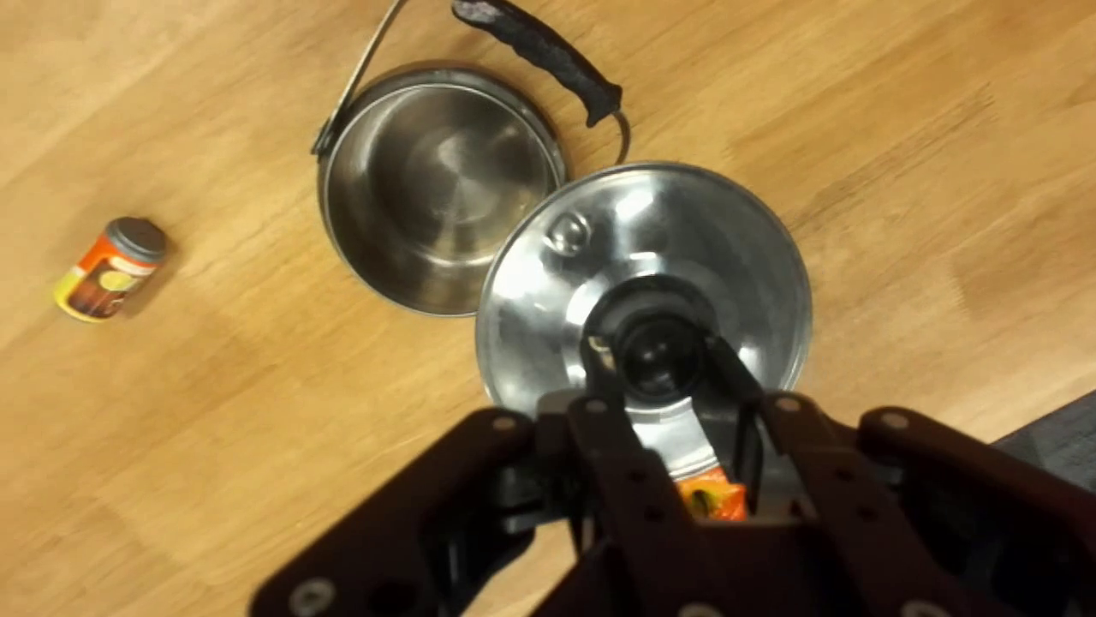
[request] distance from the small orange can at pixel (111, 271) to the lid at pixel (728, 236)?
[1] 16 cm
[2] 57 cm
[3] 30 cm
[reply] [3] 30 cm
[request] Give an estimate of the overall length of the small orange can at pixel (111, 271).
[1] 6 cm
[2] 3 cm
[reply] [1] 6 cm
